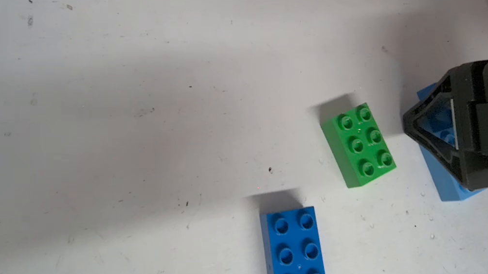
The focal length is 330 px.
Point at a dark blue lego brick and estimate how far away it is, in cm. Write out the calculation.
Location: (295, 255)
Opposite edges: (268, 259), (321, 250)
Apparent size = √((321 − 268)² + (259 − 250)²) = 54 px
Physical size ≈ 3.2 cm
Distance = focal length × physical size / apparent size = 330 × 3.2 / 54 = 19.6 cm
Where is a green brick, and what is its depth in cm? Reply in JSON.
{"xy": [358, 145], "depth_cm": 22.7}
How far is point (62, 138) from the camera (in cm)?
20.1
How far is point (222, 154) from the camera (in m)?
0.22
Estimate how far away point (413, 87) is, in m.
0.27
